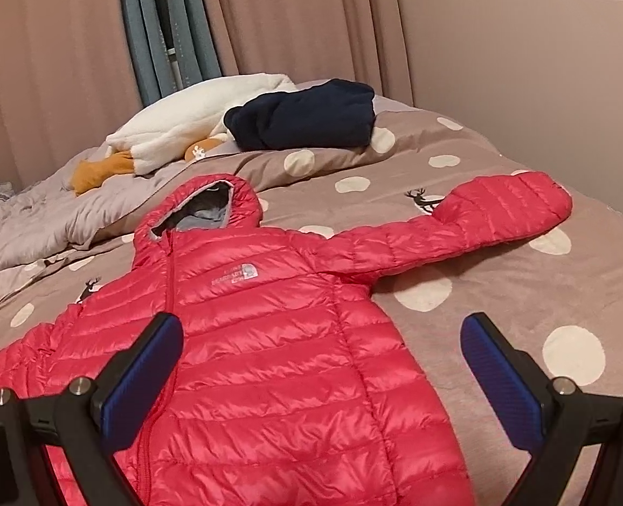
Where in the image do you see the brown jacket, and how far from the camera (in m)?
There isn't a brown jacket in this view.

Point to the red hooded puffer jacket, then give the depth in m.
271,354, 0.280 m

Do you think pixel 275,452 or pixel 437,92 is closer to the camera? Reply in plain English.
That's pixel 275,452.

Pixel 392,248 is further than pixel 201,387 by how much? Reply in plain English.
About 0.092 m further away.

